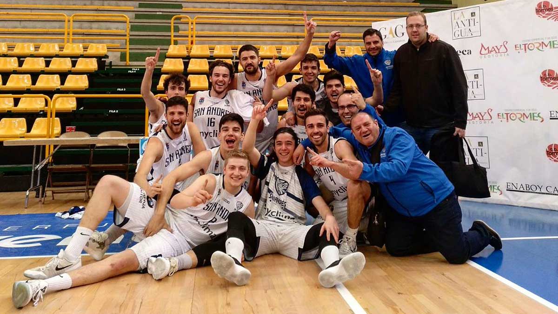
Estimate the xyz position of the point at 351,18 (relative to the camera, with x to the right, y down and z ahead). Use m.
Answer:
(2.14, -4.05, 11.87)

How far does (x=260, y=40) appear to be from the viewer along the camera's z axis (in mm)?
11203

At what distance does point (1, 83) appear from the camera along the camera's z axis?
26.8 feet

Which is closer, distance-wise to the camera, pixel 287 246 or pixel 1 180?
pixel 287 246

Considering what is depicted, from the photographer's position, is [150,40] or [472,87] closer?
[472,87]

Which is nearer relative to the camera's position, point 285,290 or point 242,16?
point 285,290

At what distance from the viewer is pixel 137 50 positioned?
428 inches

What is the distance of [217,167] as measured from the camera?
11.5 feet

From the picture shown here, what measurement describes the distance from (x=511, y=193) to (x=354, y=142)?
128 inches

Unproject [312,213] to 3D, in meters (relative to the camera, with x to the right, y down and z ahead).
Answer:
(0.30, 0.52, 3.69)

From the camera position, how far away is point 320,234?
9.95 ft

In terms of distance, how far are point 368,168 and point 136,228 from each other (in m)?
1.80

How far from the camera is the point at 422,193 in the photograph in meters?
3.12

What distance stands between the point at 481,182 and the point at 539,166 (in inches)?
85.6

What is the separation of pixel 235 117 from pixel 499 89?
3989 mm

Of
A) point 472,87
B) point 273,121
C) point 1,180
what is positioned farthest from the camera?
point 1,180

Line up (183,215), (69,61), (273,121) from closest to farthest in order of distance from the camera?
1. (183,215)
2. (273,121)
3. (69,61)

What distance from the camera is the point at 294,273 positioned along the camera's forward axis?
9.72 ft

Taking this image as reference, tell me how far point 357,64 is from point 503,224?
2.38 meters

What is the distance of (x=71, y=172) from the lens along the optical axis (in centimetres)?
691

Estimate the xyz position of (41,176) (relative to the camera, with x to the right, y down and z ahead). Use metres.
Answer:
(-3.94, 0.32, 6.71)

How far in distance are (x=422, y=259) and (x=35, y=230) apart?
392 cm

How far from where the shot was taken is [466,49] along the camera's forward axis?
5.80 m
